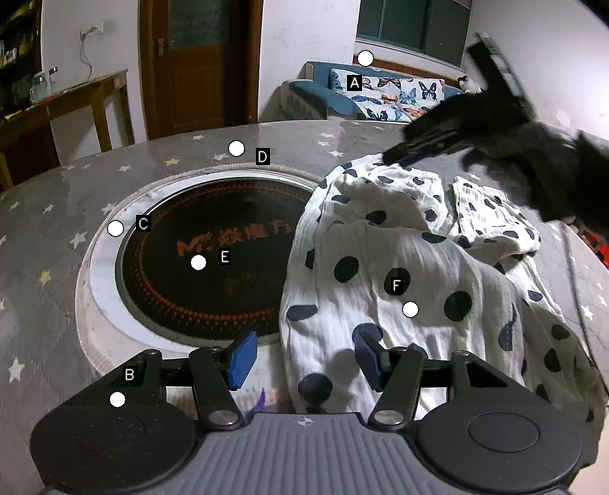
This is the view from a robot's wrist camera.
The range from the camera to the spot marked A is two hundred nine centimetres.
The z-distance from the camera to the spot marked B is six centimetres.
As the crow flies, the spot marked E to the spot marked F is eighteen centimetres.
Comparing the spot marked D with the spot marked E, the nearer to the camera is the spot marked E.
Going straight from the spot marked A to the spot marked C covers two hundred seventy-seven centimetres.
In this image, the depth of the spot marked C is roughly twenty-six centimetres.
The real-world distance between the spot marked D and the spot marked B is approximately forty-two centimetres.
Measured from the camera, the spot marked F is eighteen centimetres away.
